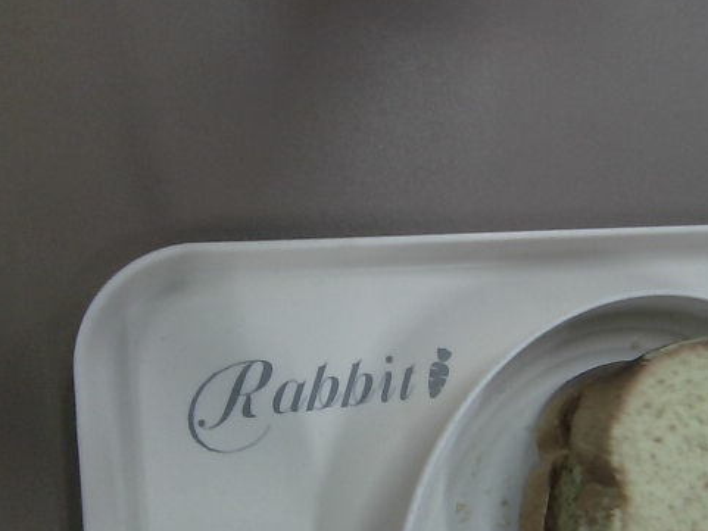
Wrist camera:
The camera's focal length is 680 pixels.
How far from the spot at (342, 383) is the sandwich near (696, 505) in cm? Around 11.5 centimeters
How far from the spot at (27, 88) is the spot at (250, 306) in cm? Around 9.4 centimeters
How far from the spot at (588, 219) is the spot at (648, 449) in cm? Around 9.6 centimeters
